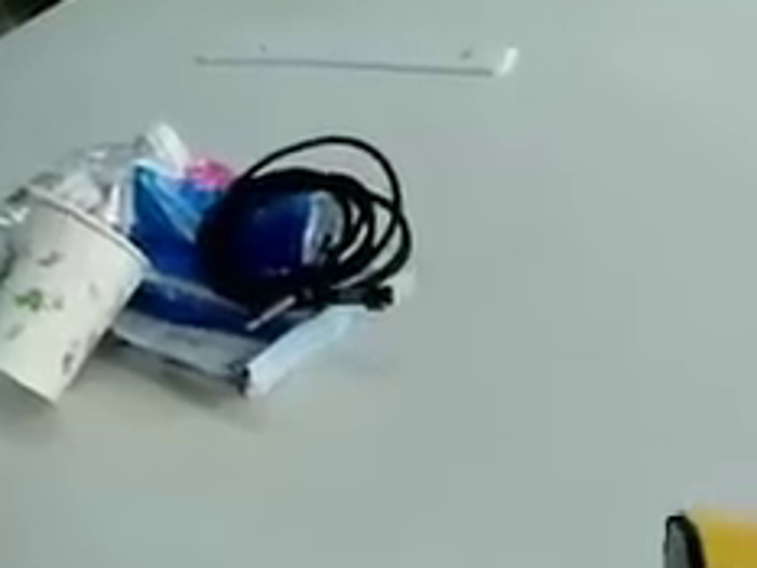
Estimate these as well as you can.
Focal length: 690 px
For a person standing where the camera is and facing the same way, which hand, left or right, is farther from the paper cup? Right.
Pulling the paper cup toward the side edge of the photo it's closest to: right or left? Left.
